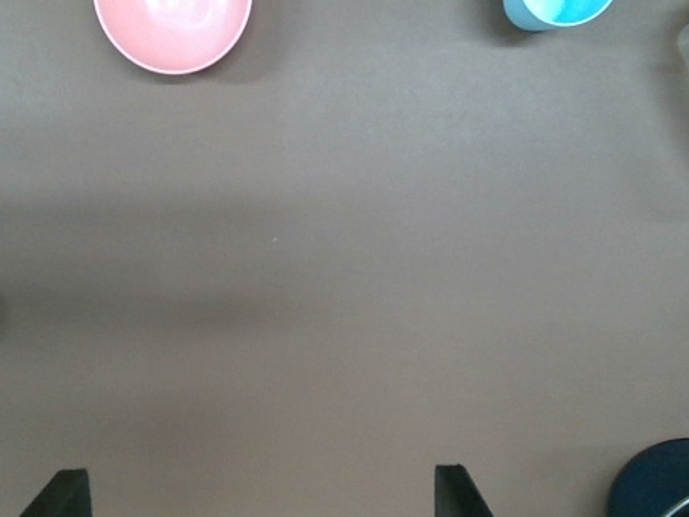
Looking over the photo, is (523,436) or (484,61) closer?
(484,61)

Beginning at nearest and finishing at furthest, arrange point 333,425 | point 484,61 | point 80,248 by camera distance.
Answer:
point 484,61 < point 80,248 < point 333,425

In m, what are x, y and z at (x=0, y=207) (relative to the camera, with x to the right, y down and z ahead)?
(-0.343, -0.051, 0.558)

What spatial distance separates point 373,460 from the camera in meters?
0.62

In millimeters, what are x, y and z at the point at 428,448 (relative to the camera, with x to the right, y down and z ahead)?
(86, 197, 614)

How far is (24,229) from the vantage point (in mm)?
563

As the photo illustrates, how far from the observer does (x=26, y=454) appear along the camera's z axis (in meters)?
0.62

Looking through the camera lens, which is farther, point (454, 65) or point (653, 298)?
point (653, 298)

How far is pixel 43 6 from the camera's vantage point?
0.52 metres

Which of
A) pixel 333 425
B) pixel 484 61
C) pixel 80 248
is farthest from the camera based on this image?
pixel 333 425

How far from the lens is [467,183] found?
556 millimetres

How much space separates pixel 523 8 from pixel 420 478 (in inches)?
18.10

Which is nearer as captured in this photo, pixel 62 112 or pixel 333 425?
pixel 62 112

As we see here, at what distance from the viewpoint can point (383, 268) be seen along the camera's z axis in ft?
1.88

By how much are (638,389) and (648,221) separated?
169mm

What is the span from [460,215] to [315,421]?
256 millimetres

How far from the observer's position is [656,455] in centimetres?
60.1

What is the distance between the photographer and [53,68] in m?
0.53

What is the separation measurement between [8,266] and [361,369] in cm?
37.5

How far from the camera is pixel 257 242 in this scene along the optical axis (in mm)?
567

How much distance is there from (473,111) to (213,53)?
238mm

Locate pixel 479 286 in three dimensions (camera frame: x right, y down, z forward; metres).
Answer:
(0.130, 0.027, 0.577)

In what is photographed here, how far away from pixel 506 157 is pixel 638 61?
0.455ft
